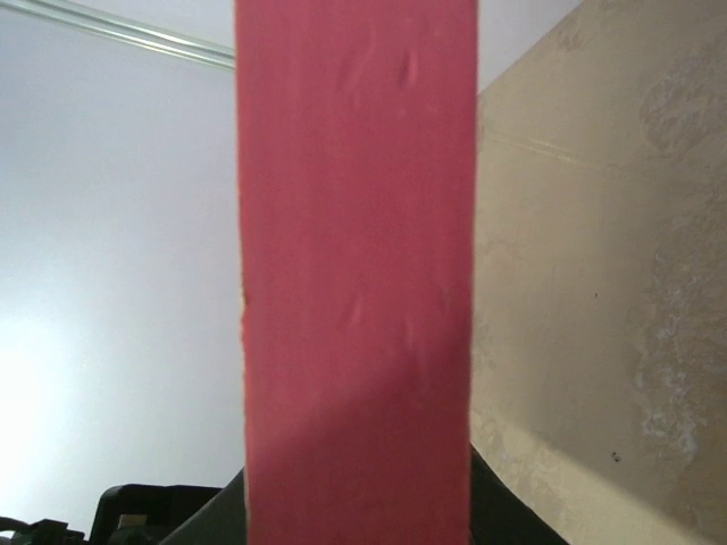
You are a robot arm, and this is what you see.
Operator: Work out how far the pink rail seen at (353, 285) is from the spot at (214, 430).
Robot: 81.3 centimetres.
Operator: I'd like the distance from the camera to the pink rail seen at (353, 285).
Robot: 5.1 centimetres.
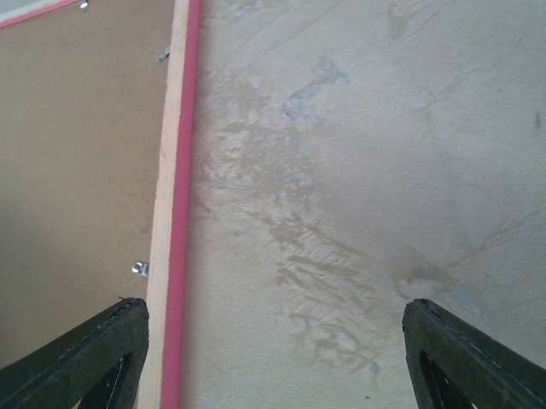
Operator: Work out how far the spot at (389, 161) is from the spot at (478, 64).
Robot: 8.8 centimetres.
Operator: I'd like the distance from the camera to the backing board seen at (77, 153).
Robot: 28.6 centimetres.
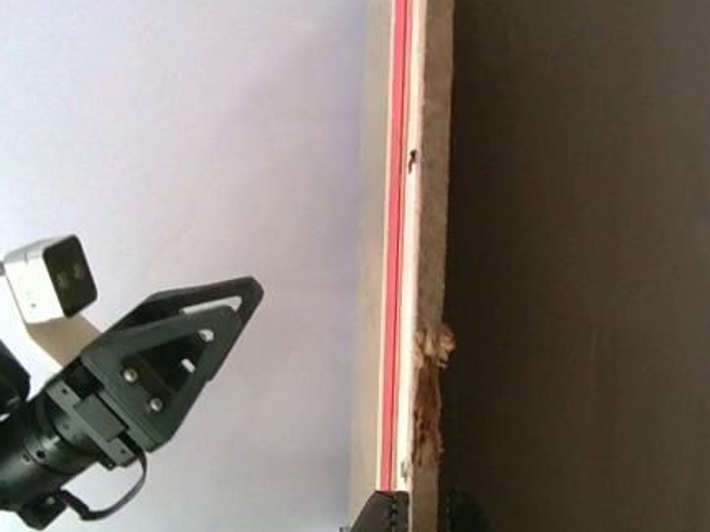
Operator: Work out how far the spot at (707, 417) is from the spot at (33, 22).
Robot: 67.2 centimetres.
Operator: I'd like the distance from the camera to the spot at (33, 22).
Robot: 62.9 centimetres.
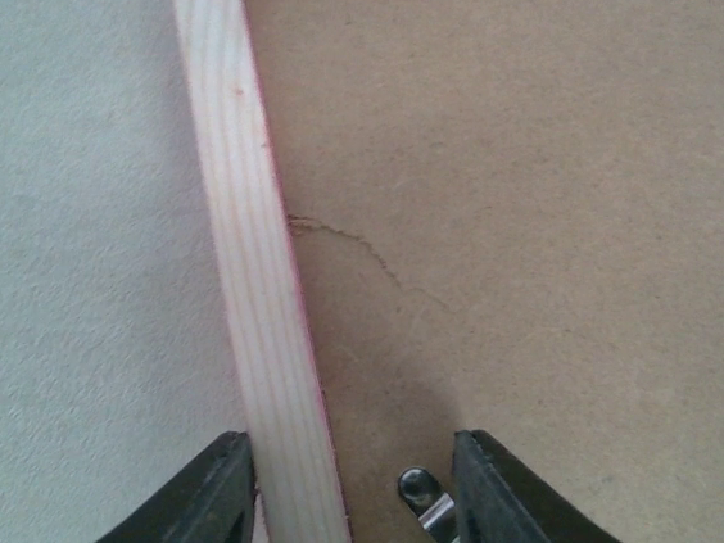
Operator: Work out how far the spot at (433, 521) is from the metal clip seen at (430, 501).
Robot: 0.4 centimetres.
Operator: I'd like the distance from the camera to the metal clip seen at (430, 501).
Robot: 10.0 centimetres.
